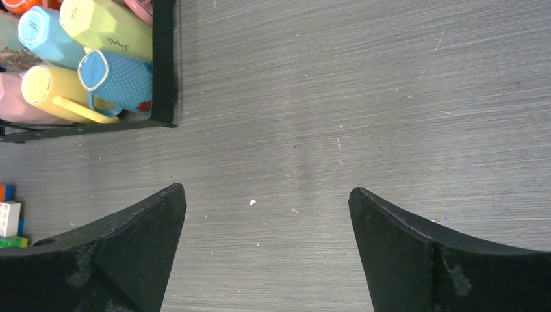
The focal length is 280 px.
Which way should the gripper move sideways to bump into the light blue cup @ (115,75), right or left, from the camera's view? Left
If this picture were projected onto a translucent screen, which side would the light blue cup @ (115,75) be on for someone watching from behind it: left or right? Right
